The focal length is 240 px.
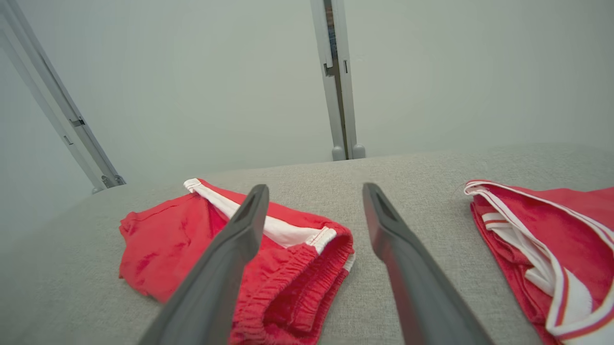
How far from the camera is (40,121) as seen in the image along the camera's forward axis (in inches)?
29.47

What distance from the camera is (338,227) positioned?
0.200 metres

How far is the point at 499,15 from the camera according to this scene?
0.547m

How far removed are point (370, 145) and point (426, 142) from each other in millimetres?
169

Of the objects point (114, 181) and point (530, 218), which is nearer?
point (530, 218)

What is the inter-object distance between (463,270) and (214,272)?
0.216m

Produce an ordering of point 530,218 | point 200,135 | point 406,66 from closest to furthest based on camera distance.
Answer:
point 530,218
point 406,66
point 200,135

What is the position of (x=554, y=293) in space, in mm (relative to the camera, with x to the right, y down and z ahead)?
(167, 81, 148)

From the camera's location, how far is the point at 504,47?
1.890 ft

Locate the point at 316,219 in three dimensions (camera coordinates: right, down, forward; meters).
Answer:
(0.011, 0.046, 0.227)

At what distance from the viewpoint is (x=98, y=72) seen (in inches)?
32.10

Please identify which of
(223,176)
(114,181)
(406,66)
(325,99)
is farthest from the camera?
(114,181)

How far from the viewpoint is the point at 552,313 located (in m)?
0.142

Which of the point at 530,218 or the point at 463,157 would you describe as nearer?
the point at 530,218

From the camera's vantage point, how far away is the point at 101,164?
3.233 ft

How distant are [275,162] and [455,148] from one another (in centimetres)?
59.6

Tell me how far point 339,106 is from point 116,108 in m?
0.836

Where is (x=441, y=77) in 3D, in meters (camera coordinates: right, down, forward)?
(0.375, -0.262, 0.642)

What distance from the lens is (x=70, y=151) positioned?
0.835 metres

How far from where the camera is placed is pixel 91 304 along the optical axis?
0.815 ft

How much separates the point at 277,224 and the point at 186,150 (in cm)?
82.4

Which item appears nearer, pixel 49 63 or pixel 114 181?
pixel 49 63
